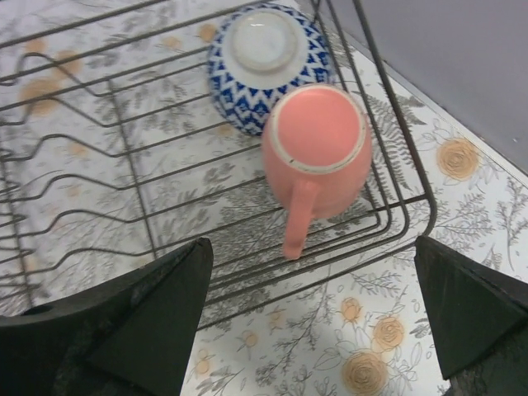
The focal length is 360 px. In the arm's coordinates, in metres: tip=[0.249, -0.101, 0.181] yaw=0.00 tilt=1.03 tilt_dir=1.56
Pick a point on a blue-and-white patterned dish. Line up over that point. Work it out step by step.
Blue-and-white patterned dish: pixel (268, 51)
Going straight down, the gripper lands at: (312, 253)
Offset right in the picture: about -0.032 m
Offset up in the picture: about 0.151 m
Picture right, in the arm's axes = (cos(yaw), sin(yaw)) = (cos(0.00), sin(0.00)) = (1.000, 0.000)
Picture up, in the arm's axes = (-sin(yaw), cos(yaw)) = (0.000, 1.000)
Move = offset right * picture right + offset up * picture up = -0.032 * (1.000, 0.000) + 0.151 * (0.000, 1.000) = (-0.032, 0.151) m
Goal = tip + move = (0.249, -0.101) + (-0.032, 0.151) = (0.217, 0.050) m
Length of the move = sqrt((-0.032)^2 + 0.151^2) = 0.154 m
Lined up before the move (within 0.02 m)? 0.154 >= 0.02, so no
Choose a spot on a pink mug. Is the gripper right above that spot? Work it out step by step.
Pink mug: pixel (317, 139)
Going straight down, the gripper lands at: (312, 253)
Offset right in the picture: about 0.003 m
Offset up in the picture: about 0.064 m
Picture right, in the arm's axes = (cos(yaw), sin(yaw)) = (cos(0.00), sin(0.00)) = (1.000, 0.000)
Picture up, in the arm's axes = (-sin(yaw), cos(yaw)) = (0.000, 1.000)
Move = offset right * picture right + offset up * picture up = 0.003 * (1.000, 0.000) + 0.064 * (0.000, 1.000) = (0.003, 0.064) m
Goal = tip + move = (0.249, -0.101) + (0.003, 0.064) = (0.252, -0.037) m
Length of the move = sqrt(0.003^2 + 0.064^2) = 0.064 m
Lined up (within 0.02 m)? 0.064 >= 0.02, so no
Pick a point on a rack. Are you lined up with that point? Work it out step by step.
Rack: pixel (110, 171)
Going straight down, the gripper lands at: (312, 253)
Offset right in the picture: about -0.191 m
Offset up in the picture: about 0.078 m
Picture right, in the arm's axes = (cos(yaw), sin(yaw)) = (cos(0.00), sin(0.00)) = (1.000, 0.000)
Picture up, in the arm's axes = (-sin(yaw), cos(yaw)) = (0.000, 1.000)
Move = offset right * picture right + offset up * picture up = -0.191 * (1.000, 0.000) + 0.078 * (0.000, 1.000) = (-0.191, 0.078) m
Goal = tip + move = (0.249, -0.101) + (-0.191, 0.078) = (0.058, -0.023) m
Length of the move = sqrt((-0.191)^2 + 0.078^2) = 0.206 m
Lined up (within 0.02 m)? 0.206 >= 0.02, so no
